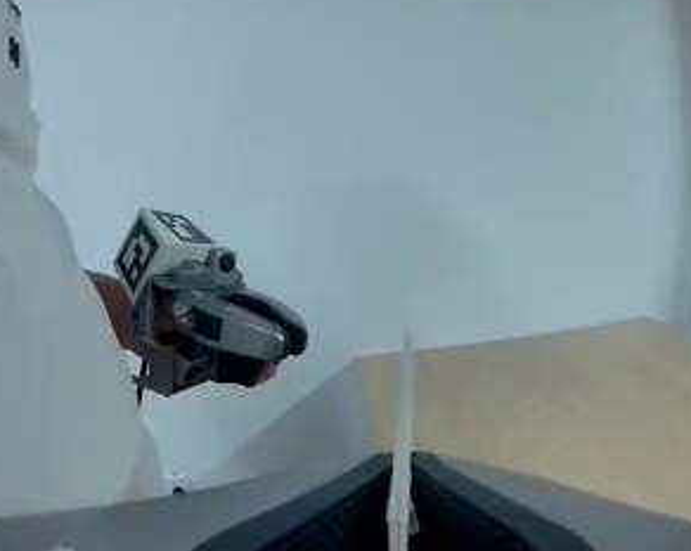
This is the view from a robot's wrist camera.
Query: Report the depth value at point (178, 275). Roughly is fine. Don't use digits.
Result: three hundred twenty-two millimetres
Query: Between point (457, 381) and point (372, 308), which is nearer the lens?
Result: point (457, 381)
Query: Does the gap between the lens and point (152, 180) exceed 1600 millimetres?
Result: no
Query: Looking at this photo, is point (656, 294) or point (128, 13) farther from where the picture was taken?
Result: point (656, 294)
